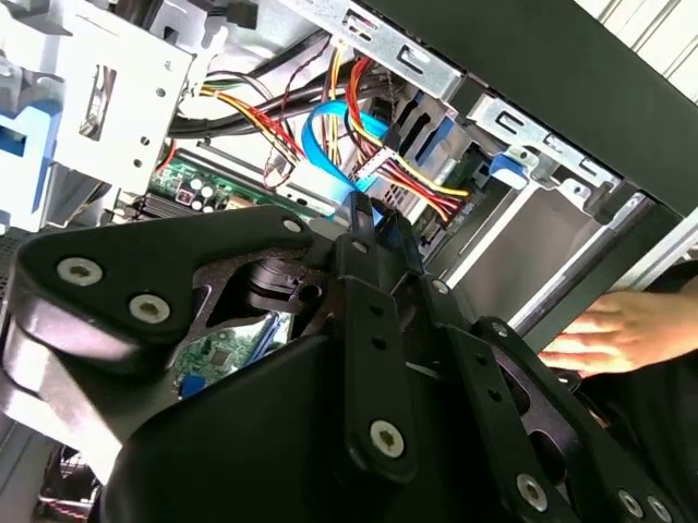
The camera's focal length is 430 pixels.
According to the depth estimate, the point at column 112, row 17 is 13.9 cm from the camera.
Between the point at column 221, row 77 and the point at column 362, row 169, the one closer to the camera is the point at column 362, row 169.
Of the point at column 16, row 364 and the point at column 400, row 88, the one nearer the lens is the point at column 16, row 364.
